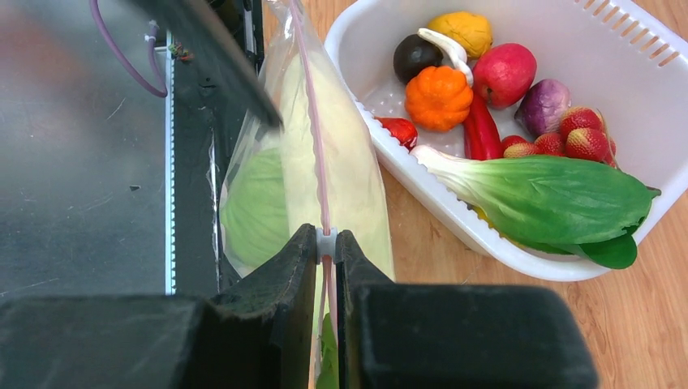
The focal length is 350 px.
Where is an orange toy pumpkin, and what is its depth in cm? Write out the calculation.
Pixel: (438, 89)
Edge pixels: (406, 98), (471, 98)
Span in pixels = 471 - 406 = 65 px
Physical span: about 7.7 cm
Distance from the camera = focal length * physical span / span in pixels = 350 * 7.7 / 65 = 41.5 cm
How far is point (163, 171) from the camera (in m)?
0.465
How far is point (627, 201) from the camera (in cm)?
26.9
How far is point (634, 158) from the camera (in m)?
0.361
